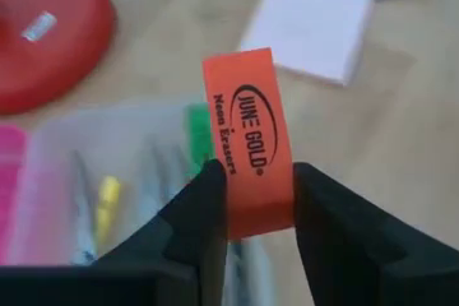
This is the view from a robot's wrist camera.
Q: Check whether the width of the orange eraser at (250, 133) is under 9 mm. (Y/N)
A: N.
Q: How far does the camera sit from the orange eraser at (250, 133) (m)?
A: The orange eraser at (250, 133) sits about 0.108 m away.
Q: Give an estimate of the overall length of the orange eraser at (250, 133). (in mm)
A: I'd guess 49 mm.
